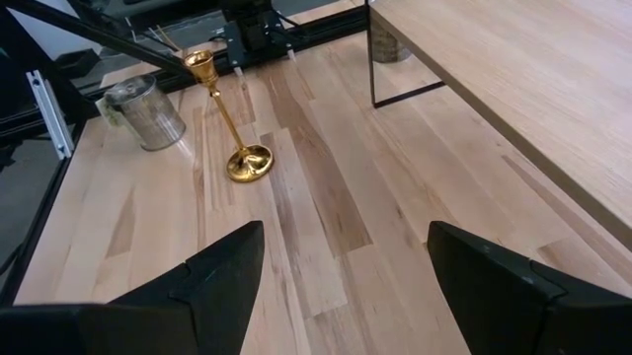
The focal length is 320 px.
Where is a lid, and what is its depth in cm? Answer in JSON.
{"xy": [132, 88], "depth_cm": 47.2}
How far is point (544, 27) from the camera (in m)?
0.273
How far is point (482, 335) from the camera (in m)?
0.078
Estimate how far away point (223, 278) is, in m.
0.071
